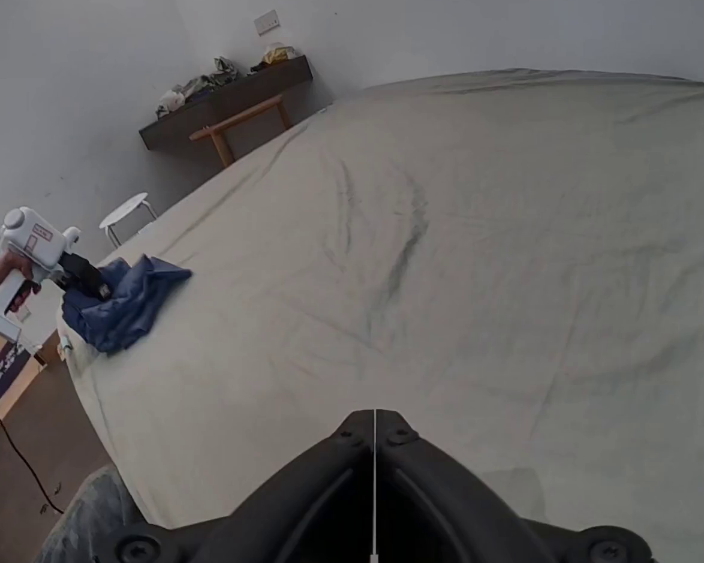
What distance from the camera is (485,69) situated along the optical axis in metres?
1.066

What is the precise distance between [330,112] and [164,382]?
109.6 cm

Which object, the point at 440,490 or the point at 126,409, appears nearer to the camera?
the point at 440,490

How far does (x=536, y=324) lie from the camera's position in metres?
0.254

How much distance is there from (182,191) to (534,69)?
2.057 metres

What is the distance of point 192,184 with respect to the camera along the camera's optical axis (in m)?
2.041

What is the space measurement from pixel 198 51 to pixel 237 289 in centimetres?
222.1

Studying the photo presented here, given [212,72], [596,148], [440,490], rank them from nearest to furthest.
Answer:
[440,490]
[596,148]
[212,72]

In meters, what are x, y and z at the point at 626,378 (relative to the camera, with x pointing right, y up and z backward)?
(0.198, -0.073, -0.187)

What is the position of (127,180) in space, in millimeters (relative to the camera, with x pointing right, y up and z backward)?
(-1368, 594, -1722)

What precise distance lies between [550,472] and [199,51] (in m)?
2.570

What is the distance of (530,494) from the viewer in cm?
16.3

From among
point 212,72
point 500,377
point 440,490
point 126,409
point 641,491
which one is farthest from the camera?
point 212,72

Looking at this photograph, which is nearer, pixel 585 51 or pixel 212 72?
pixel 585 51

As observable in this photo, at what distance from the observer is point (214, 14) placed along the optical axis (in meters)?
1.515

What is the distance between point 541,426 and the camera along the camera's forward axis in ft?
0.632

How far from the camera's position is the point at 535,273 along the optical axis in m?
0.294

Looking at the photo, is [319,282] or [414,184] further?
[414,184]

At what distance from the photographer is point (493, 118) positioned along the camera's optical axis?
2.137 feet

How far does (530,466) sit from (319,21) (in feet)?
5.727

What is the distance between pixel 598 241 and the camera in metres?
0.293

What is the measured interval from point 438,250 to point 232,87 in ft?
4.242

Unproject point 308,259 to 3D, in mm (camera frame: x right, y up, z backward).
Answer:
(-56, 28, -434)
